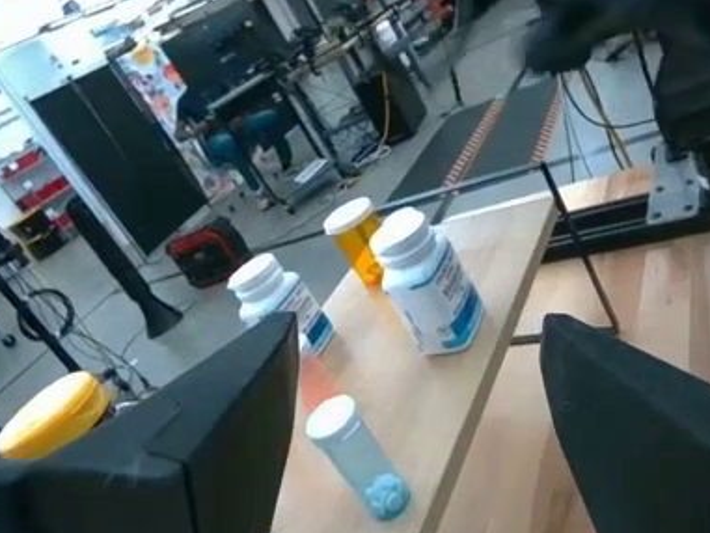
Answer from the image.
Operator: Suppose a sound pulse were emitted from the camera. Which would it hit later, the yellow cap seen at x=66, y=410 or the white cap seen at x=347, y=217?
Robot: the white cap
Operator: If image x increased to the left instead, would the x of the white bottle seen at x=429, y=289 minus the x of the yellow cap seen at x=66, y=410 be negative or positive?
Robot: negative
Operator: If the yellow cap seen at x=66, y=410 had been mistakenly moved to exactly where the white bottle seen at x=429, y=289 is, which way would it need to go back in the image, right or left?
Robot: left
